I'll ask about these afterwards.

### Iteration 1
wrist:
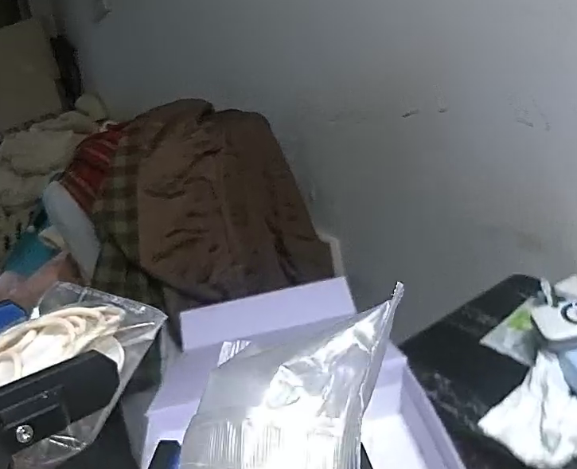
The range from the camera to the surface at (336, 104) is 86 centimetres.
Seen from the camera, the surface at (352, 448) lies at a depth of 10 centimetres.

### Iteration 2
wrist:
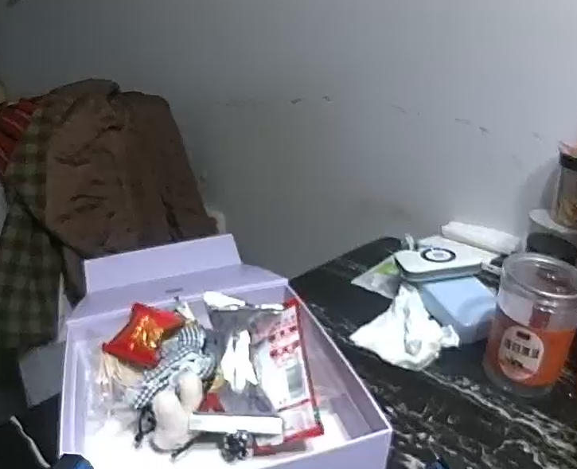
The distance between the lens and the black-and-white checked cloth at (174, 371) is 35 centimetres.
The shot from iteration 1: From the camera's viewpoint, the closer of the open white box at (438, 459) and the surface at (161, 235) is the open white box at (438, 459).
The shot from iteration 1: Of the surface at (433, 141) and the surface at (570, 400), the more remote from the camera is the surface at (433, 141).
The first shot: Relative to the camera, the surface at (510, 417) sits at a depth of 37 centimetres.
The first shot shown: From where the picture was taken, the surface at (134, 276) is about 80 centimetres away.
